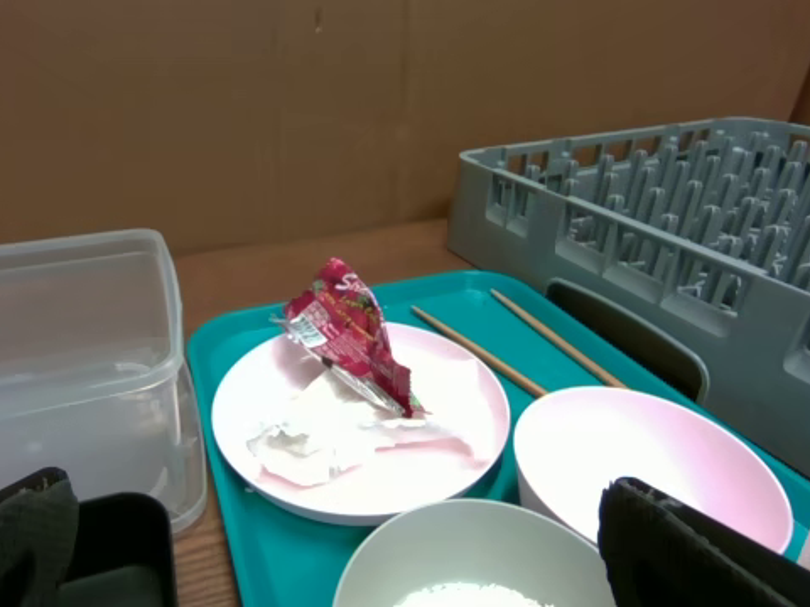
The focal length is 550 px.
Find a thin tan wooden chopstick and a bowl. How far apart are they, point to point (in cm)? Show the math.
Thin tan wooden chopstick: pixel (520, 380), depth ≈ 39.1 cm
Bowl: pixel (599, 435), depth ≈ 31.0 cm
Difference in the image plane ≈ 2.8 cm
Depth difference = 39.1 - 31.0 = 8.1 cm
Total distance = √(difference in the image plane² + depth difference²) = √(2.8² + 8.1²) = 8.6 cm
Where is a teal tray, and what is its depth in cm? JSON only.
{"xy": [292, 550], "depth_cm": 28.1}
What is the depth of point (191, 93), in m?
0.53
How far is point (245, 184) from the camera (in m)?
0.59
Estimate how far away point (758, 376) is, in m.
0.34
